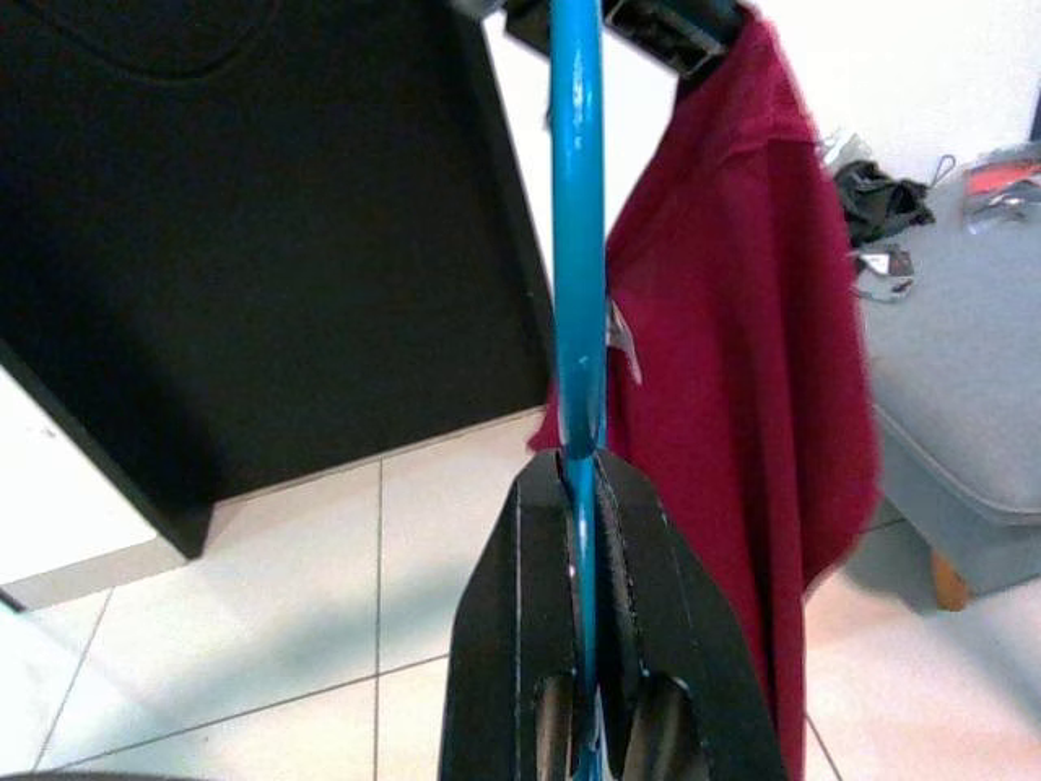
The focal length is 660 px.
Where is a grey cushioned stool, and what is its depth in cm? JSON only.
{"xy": [955, 350], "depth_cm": 74.2}
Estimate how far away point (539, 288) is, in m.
1.091
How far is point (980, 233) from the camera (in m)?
0.883
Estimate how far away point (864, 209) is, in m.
0.914
